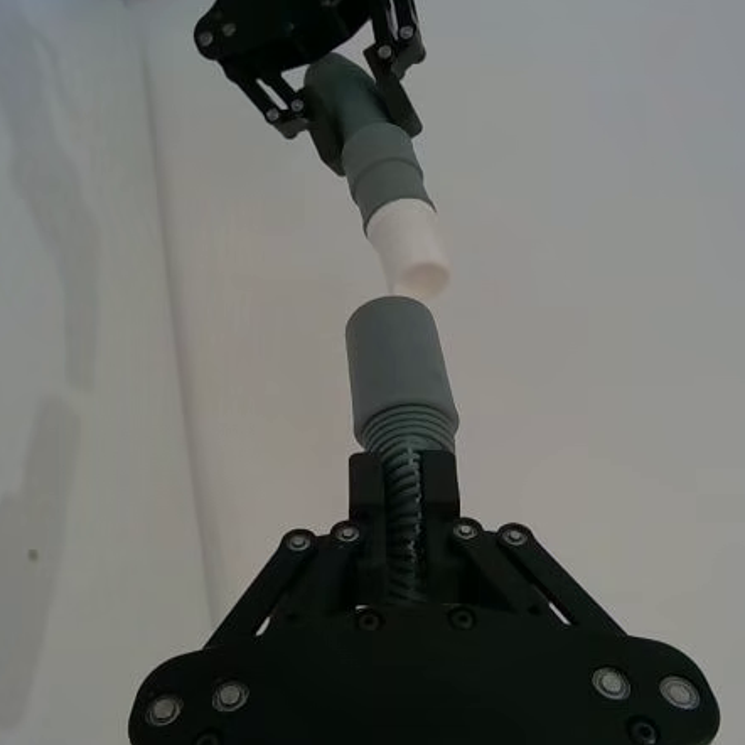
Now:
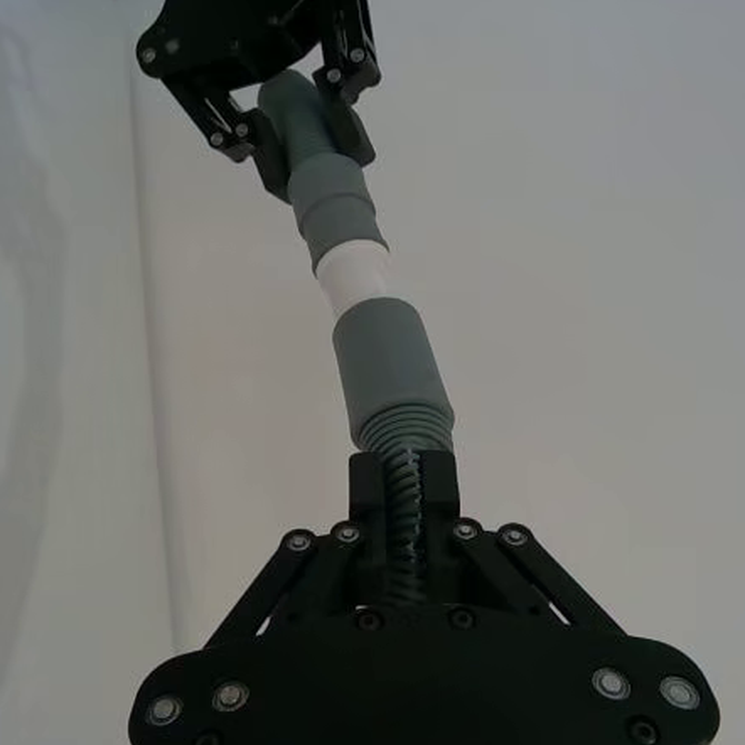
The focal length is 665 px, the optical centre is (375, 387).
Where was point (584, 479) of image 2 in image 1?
[601, 462]
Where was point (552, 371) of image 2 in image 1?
[566, 358]
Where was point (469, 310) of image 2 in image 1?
[484, 302]
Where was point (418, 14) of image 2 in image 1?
[426, 19]
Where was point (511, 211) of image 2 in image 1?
[522, 206]
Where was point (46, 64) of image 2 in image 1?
[72, 67]
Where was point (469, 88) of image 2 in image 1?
[477, 89]
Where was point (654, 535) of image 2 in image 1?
[672, 514]
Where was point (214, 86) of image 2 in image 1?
[269, 66]
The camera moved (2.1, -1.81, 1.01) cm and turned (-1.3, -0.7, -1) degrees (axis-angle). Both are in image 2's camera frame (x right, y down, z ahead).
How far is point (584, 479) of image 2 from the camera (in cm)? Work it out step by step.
Same point in image 1: (601, 462)
Lens distortion: small
Corrected for the turn = (601, 462) rotated by (1.3, 0.7, 1) degrees = (608, 451)
Parallax in y = 451 - 479 = -28 px
Pixels from centre = 451 - 387 = 64 px
Depth = (focal length * move down - pixels from centre * move ahead) / parallax = (665 * (-1.81) - 64 * 1.01) / (-28) = (-1203.65 - 64.64) / (-28) = -1268.29 / (-28) = 45.3 cm
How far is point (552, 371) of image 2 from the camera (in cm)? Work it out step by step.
Same point in image 1: (566, 358)
Lens distortion: small
Corrected for the turn = (566, 358) rotated by (1.3, 0.7, 1) degrees = (576, 346)
Parallax in y = 346 - 371 = -25 px
Pixels from centre = 346 - 387 = -41 px
Depth = (focal length * move down - pixels from centre * move ahead) / parallax = (665 * (-1.81) - (-41) * 1.01) / (-25) = (-1203.65 - (-41.41)) / (-25) = -1162.24 / (-25) = 46.5 cm
